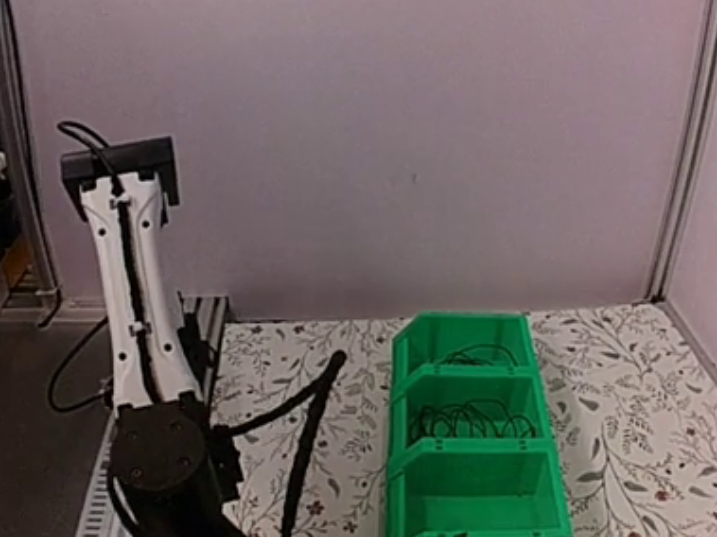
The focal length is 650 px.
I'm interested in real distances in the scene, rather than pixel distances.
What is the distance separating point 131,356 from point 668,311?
0.879m

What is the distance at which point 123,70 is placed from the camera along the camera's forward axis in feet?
2.705

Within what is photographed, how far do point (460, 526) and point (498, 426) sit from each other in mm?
157

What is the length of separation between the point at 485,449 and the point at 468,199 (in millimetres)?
428

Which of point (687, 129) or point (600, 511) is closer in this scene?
point (600, 511)

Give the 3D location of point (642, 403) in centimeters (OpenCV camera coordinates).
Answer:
(37.9, 18.7, 80.1)

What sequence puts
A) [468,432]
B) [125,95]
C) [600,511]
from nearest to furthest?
[600,511], [468,432], [125,95]

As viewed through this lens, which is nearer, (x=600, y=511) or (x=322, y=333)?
(x=600, y=511)

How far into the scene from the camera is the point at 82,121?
33.82 inches

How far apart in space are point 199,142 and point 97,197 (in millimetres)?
451

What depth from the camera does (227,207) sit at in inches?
37.20

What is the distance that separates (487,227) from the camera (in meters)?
0.980

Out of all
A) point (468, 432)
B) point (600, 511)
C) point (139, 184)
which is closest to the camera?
point (139, 184)

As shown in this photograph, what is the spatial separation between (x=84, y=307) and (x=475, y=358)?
0.625m

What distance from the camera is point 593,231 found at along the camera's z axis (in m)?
0.993

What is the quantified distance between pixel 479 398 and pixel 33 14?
0.781m

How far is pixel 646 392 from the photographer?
0.818 m

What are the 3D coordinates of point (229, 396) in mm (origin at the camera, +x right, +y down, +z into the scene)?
(-172, 168, 835)

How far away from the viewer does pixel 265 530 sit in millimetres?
652

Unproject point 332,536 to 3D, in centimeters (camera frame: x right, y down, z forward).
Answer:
(-3.3, 28.3, 64.6)

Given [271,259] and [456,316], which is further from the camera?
[271,259]

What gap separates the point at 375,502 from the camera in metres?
0.685

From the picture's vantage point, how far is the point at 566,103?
34.56 inches
